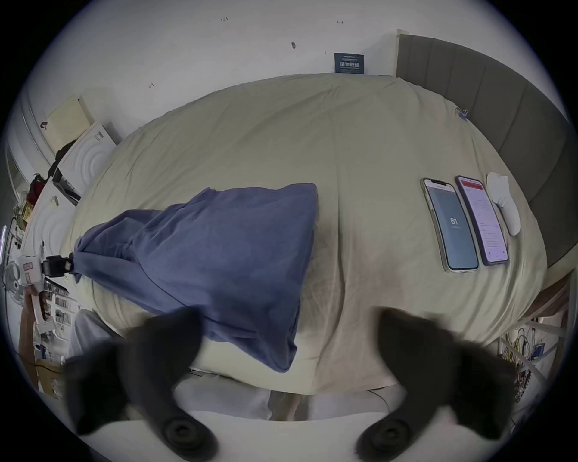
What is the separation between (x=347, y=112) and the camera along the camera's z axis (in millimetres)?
316

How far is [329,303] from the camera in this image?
0.158 metres

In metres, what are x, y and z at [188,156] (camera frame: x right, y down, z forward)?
(-0.226, -0.169, 0.318)

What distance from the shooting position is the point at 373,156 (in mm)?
242

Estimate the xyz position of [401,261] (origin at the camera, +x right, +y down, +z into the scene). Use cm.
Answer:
(12.6, 3.4, 16.5)

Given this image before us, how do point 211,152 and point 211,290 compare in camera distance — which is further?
point 211,152

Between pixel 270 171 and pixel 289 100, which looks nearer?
pixel 270 171

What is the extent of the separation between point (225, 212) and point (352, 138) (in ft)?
0.822

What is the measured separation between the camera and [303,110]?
34.3 cm

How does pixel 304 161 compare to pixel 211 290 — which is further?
pixel 304 161

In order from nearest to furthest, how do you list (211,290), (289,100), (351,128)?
(211,290) < (351,128) < (289,100)

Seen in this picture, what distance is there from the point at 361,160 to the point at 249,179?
0.583ft

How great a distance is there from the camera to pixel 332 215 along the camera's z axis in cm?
20.3

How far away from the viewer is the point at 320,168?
241mm

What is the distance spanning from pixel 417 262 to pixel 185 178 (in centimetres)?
39.0

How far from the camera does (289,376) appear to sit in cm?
12.8

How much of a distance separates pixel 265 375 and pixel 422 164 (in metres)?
0.378

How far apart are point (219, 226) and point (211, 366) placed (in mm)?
185

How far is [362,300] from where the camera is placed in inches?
6.04

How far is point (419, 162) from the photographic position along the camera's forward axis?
0.226m

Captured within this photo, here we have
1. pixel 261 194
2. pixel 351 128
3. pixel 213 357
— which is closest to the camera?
pixel 213 357

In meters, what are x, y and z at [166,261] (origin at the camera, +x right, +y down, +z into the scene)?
(-0.184, 0.046, 0.210)

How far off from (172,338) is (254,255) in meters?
0.146
